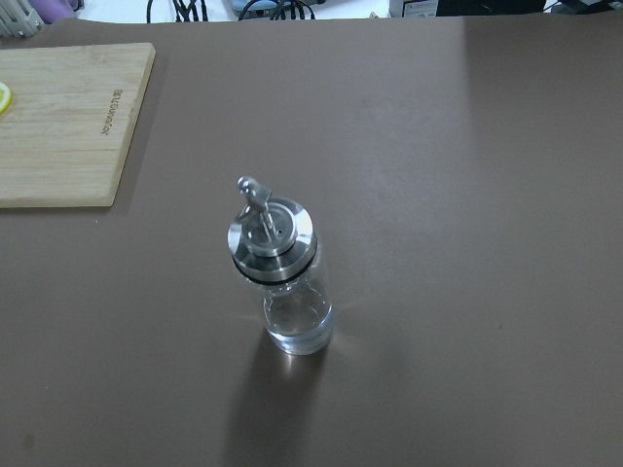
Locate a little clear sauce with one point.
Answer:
(297,331)

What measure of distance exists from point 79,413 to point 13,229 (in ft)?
0.72

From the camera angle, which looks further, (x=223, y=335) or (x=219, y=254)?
(x=219, y=254)

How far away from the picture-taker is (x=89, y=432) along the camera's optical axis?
0.38m

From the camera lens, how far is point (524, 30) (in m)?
0.56

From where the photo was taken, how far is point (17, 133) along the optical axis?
20.47 inches

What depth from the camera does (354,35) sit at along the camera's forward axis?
1.899 feet

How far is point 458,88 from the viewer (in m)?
0.52

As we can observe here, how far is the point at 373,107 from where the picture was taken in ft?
1.71

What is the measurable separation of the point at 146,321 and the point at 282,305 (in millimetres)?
168

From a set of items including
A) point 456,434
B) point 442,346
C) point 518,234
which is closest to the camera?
point 456,434

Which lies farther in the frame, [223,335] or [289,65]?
[289,65]

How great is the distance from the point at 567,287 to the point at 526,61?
0.940 feet

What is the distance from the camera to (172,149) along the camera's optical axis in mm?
513

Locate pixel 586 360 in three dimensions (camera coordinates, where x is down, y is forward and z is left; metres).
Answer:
(0.107, 0.374, -0.228)

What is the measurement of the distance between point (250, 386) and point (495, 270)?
0.802 feet

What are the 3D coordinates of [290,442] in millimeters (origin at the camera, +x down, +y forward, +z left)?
(169, 361, 18)

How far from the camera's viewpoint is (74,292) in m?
0.44
